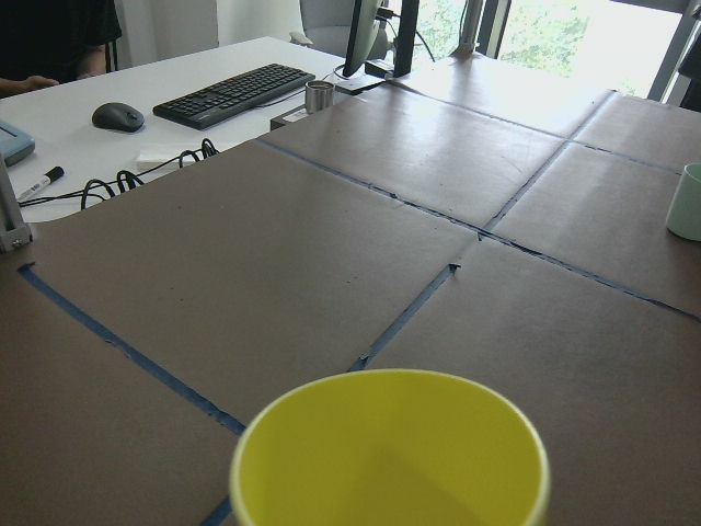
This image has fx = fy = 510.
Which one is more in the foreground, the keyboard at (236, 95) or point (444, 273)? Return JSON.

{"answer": "point (444, 273)"}

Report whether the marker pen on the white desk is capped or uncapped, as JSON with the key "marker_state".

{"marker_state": "capped"}

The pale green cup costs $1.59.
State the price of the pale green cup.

The pale green cup costs $1.59.

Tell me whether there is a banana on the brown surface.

No, there is no banana on the brown surface.

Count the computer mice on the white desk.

One mouse

